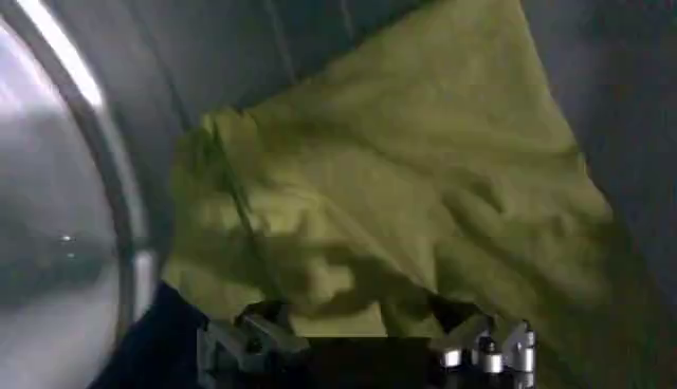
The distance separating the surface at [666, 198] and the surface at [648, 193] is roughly 0.010 metres.
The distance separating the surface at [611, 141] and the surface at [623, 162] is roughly 0.016 metres.
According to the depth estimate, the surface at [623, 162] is 0.220 metres from the camera.
